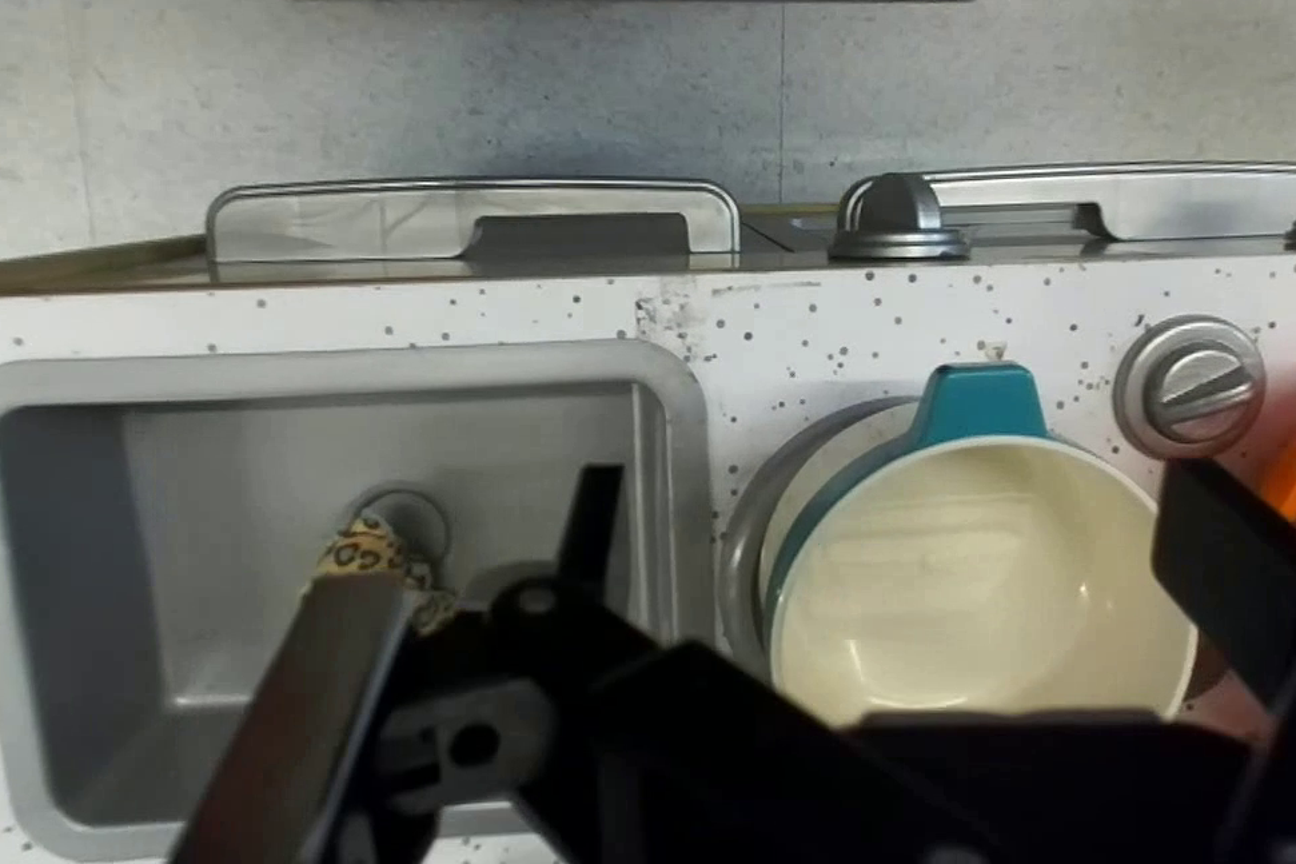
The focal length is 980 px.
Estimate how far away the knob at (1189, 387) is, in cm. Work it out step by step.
Physical size ~ 4.9 cm
Edges: (1115, 387), (1264, 387)
Size in the image = 1264 - 1115 = 149 px
Distance = focal length * physical size / size in the image = 980 * 4.9 / 149 = 32.2 cm
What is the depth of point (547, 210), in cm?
45.6
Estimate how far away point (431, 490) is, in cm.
42.4
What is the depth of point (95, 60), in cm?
84.2
